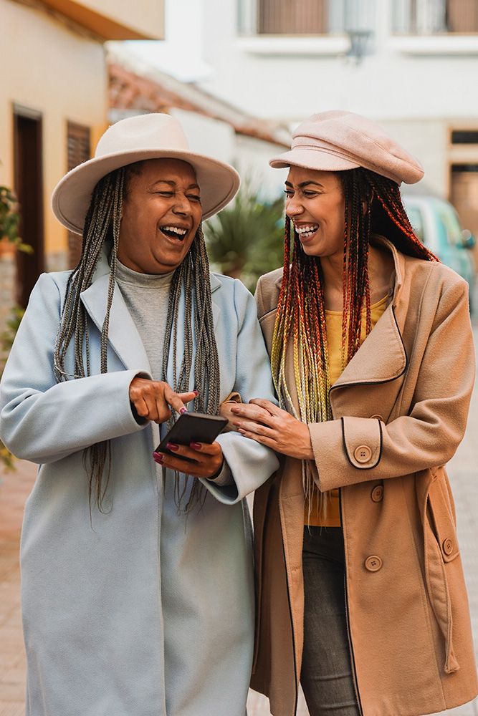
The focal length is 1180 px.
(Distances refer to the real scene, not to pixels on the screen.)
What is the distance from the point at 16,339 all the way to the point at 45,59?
7.81 metres

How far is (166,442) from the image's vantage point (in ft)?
8.07

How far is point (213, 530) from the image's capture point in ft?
9.05

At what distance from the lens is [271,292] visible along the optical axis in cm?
312

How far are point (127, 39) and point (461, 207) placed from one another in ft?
54.5

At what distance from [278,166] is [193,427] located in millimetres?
862

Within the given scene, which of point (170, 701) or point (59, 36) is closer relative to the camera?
point (170, 701)

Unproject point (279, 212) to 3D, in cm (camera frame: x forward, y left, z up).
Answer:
(1082, -38, 134)

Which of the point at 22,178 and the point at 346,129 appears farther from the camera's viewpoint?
the point at 22,178

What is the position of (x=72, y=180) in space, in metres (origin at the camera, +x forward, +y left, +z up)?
(2.76, 0.39, 0.42)

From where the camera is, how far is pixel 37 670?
272 centimetres

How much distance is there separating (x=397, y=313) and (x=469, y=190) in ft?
81.2

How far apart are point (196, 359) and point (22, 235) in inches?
304

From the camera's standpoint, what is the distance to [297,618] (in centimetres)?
286

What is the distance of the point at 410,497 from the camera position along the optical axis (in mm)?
2896

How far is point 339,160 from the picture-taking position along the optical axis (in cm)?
282

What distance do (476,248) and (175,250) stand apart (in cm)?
2479

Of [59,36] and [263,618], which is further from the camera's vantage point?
[59,36]

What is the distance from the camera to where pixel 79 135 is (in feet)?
37.2

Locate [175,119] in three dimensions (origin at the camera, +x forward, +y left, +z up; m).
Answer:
(2.88, 0.16, 0.58)

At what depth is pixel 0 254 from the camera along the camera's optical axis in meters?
8.70
